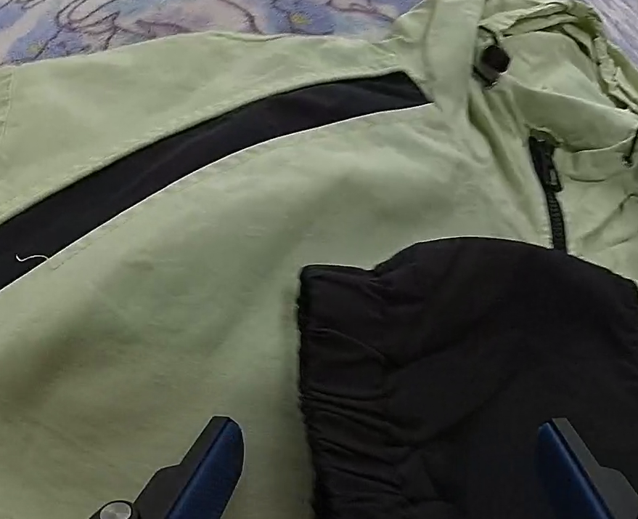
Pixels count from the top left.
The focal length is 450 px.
the light green hooded jacket at 183,280 depth estimate (cm): 13.1
distance camera to the black cuff at 459,432 (cm): 13.6
more distant: pixel 355,16 or pixel 226,459: pixel 355,16
distance from camera to pixel 67,226 (cm): 13.0
how much farther pixel 580,133 is than pixel 300,294 (cm): 10.3
measured depth of pixel 387,453 (cm): 12.4
camera depth of pixel 99,307 (cm): 11.9
